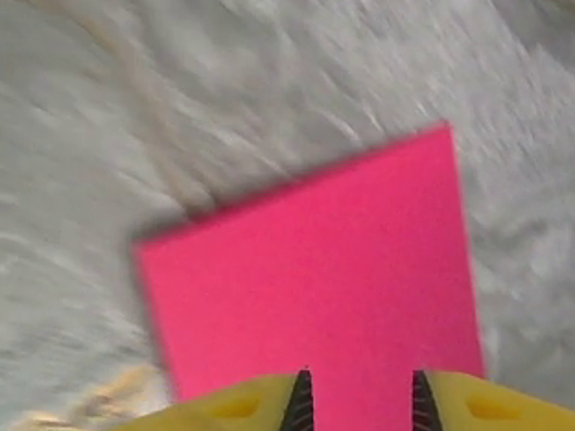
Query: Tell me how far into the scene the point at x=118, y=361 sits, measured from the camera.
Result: 15.3 cm
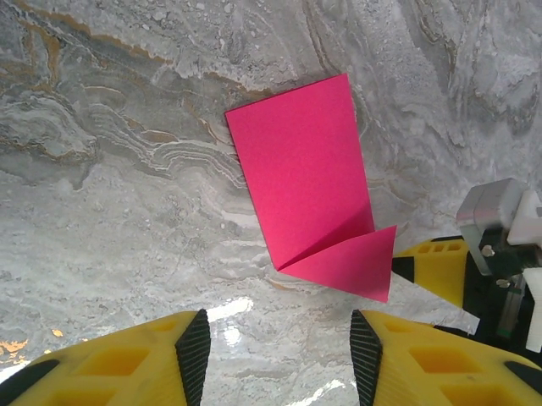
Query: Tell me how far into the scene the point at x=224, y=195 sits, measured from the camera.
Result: 18.3 cm
